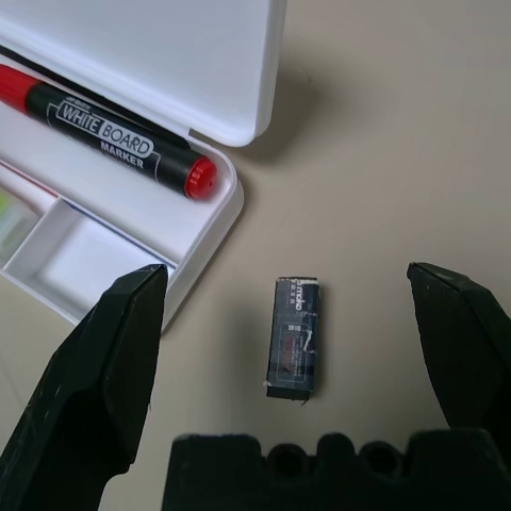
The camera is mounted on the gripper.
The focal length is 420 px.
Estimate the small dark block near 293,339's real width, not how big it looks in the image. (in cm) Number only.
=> 1.6
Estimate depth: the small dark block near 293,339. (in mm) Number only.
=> 144
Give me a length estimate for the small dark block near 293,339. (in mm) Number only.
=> 41
